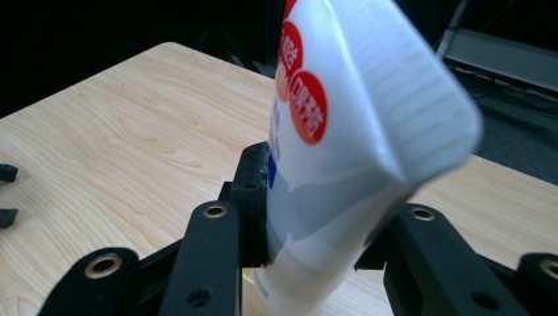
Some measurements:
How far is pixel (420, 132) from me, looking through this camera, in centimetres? Maybe 4.7 centimetres.
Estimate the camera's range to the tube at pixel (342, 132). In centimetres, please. Roughly 5.2 centimetres from the viewpoint.
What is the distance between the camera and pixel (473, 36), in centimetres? I'd estimate 128.8 centimetres.
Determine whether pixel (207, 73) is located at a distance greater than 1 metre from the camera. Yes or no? no
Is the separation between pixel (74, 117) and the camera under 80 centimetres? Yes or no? yes
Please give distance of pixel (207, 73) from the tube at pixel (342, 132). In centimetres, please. The distance is about 54.9 centimetres.
